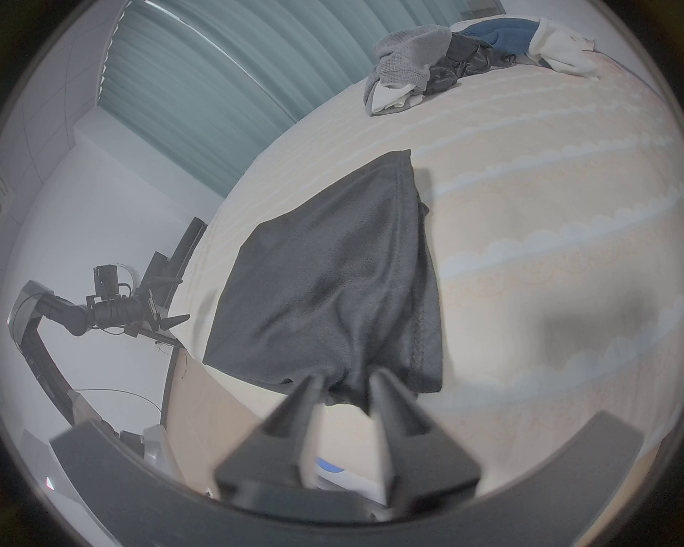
Operator: From the camera's point of view, is point (431, 182) or point (207, 209) farther away?
Robot: I think point (207, 209).
Operator: Quick sanity check: point (439, 318) more than 13 cm out from the camera? Write 1 for yes and 0 for no.
Robot: 0
Operator: Estimate how far from the lens point (452, 203) is. I need it in centimeters.
Robot: Its depth is about 12.7 cm.
Operator: Checking: how far is point (453, 377) from my camera right now? I need it in centimeters.
Robot: That's 8.1 cm.
Operator: From the camera, how far is point (379, 198)? I need it in centimeters.
Robot: It's about 15.9 cm away.
Operator: How far is point (207, 209) located from point (453, 377)? I need it in centimeters.
Robot: About 286.7 cm apart.
Operator: Estimate the distance that separates point (379, 198) and point (452, 203). I need it in centimeters.
Robot: Roughly 6.3 cm in a straight line.
